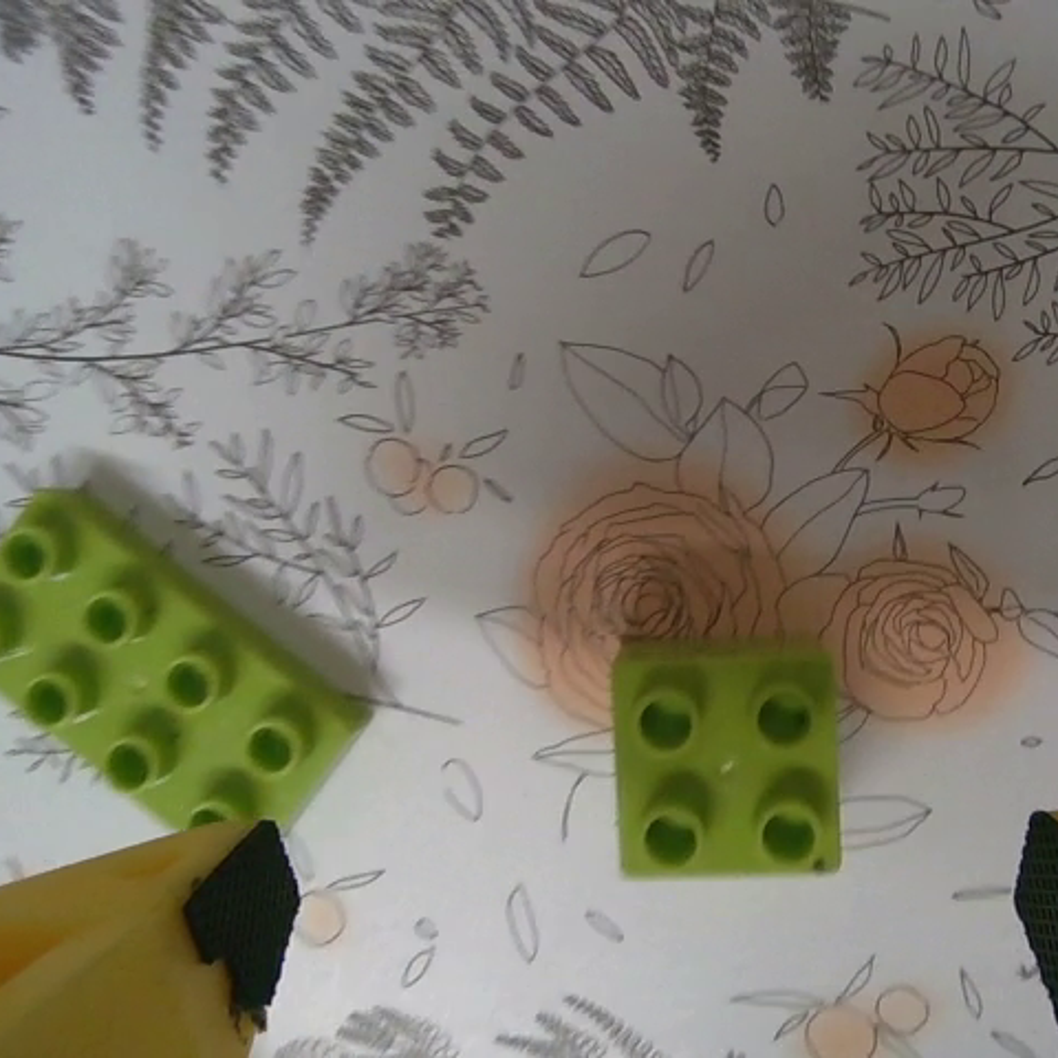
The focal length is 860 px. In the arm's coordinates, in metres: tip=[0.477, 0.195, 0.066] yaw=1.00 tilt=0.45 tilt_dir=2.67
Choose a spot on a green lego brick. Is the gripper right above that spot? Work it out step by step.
Green lego brick: at (203, 721)
Where the gripper would land: (665, 783)
Gap right in the picture ≈ -0.073 m
Gap up in the picture ≈ 0.007 m
Picture right, in the arm's axes = (cos(yaw), sin(yaw)) = (cos(1.00), sin(1.00)) = (0.540, 0.841)
Picture up, in the arm's axes = (-sin(yaw), cos(yaw)) = (-0.841, 0.540)
Move = gap right × picture right + gap up × picture up = -0.073 × (0.540, 0.841) + 0.007 × (-0.841, 0.540) = (-0.045, -0.058) m
New position = tip + move = (0.477, 0.195) + (-0.045, -0.058) = (0.432, 0.137) m
Length of the move = √((-0.045)² + (-0.058)²) = 0.073 m
Lined up (within 0.02 m)? 0.073 ≥ 0.02, so no
